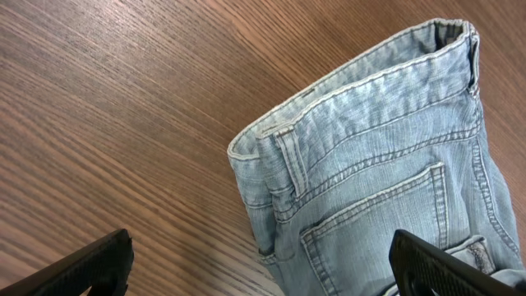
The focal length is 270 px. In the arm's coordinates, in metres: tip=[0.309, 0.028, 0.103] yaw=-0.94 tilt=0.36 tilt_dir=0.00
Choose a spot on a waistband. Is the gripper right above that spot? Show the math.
Waistband: at (376, 89)
Going straight down, the gripper lands at: (229, 166)
Offset right in the image ≈ 0.102 m
Offset up in the image ≈ 0.059 m
Image right, in the arm's axes = (cos(yaw), sin(yaw)) = (cos(-0.94), sin(-0.94)) = (0.590, -0.808)
Image up, in the arm's axes = (-sin(yaw), cos(yaw)) = (0.808, 0.590)
Move = offset right * image right + offset up * image up = 0.102 * (0.590, -0.808) + 0.059 * (0.808, 0.590) = (0.108, -0.048) m
Goal = tip + move = (0.309, 0.028) + (0.108, -0.048) = (0.417, -0.020) m
Distance to move = sqrt(0.108^2 + (-0.048)^2) = 0.118 m
Lined up (within 0.02 m)? 0.118 >= 0.02, so no
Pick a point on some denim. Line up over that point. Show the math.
Denim: at (362, 163)
Going straight down, the gripper lands at: (229, 166)
Offset right in the image ≈ 0.105 m
Offset up in the image ≈ 0.001 m
Image right, in the arm's axes = (cos(yaw), sin(yaw)) = (cos(-0.94), sin(-0.94)) = (0.590, -0.808)
Image up, in the arm's axes = (-sin(yaw), cos(yaw)) = (0.808, 0.590)
Move = offset right * image right + offset up * image up = 0.105 * (0.590, -0.808) + 0.001 * (0.808, 0.590) = (0.063, -0.084) m
Goal = tip + move = (0.309, 0.028) + (0.063, -0.084) = (0.372, -0.056) m
Distance to move = sqrt(0.063^2 + (-0.084)^2) = 0.105 m
Lined up to begin with (within 0.02 m)? 0.105 >= 0.02, so no
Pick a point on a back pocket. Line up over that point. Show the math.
Back pocket: at (348, 242)
Going straight down, the gripper lands at: (229, 166)
Offset right in the image ≈ 0.095 m
Offset up in the image ≈ -0.066 m
Image right, in the arm's axes = (cos(yaw), sin(yaw)) = (cos(-0.94), sin(-0.94)) = (0.590, -0.808)
Image up, in the arm's axes = (-sin(yaw), cos(yaw)) = (0.808, 0.590)
Move = offset right * image right + offset up * image up = 0.095 * (0.590, -0.808) + (-0.066) * (0.808, 0.590) = (0.003, -0.116) m
Goal = tip + move = (0.309, 0.028) + (0.003, -0.116) = (0.312, -0.088) m
Distance to move = sqrt(0.003^2 + (-0.116)^2) = 0.116 m
Lined up to begin with (within 0.02 m)? 0.116 >= 0.02, so no
